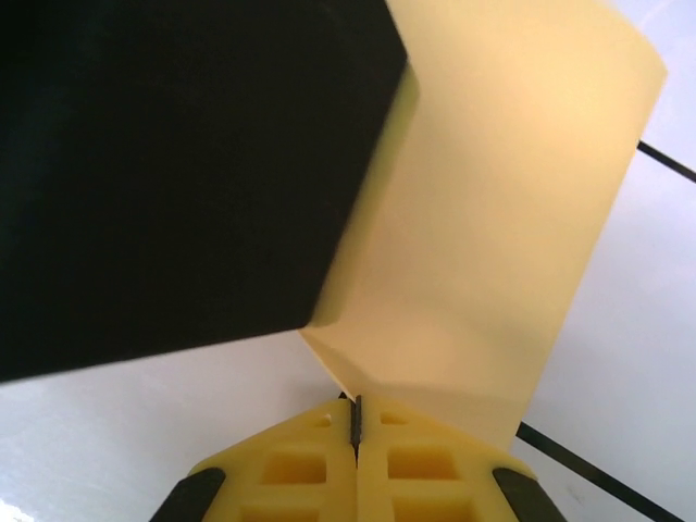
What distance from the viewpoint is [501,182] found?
0.439 ft

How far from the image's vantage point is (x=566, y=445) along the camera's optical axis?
10.8cm

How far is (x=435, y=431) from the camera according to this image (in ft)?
0.253

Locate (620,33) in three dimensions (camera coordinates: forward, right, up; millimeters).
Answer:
(153, 98, 84)

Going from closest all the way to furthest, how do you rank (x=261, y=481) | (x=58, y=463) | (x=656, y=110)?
(x=261, y=481) → (x=58, y=463) → (x=656, y=110)

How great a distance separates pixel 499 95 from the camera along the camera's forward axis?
142mm

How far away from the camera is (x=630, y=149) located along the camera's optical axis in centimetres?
14.0

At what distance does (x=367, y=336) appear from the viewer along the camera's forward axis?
0.375ft

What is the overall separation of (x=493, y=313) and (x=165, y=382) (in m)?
0.088

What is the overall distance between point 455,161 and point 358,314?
0.058 m

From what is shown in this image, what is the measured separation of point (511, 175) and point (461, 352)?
0.059 m

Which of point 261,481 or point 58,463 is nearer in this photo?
point 261,481

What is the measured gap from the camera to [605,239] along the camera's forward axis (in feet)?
0.416

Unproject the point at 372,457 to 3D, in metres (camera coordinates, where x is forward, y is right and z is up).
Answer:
(0.069, 0.004, -0.031)

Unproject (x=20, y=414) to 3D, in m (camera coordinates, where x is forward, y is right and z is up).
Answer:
(0.094, -0.073, -0.033)

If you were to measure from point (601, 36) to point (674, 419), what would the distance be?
0.425 feet

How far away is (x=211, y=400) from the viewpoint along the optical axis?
100 millimetres

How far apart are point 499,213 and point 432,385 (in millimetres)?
56

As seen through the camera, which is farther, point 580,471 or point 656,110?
point 656,110

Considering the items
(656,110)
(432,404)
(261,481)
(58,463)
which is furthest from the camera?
(656,110)

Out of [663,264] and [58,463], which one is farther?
[663,264]

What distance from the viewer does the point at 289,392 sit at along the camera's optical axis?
10.3 cm
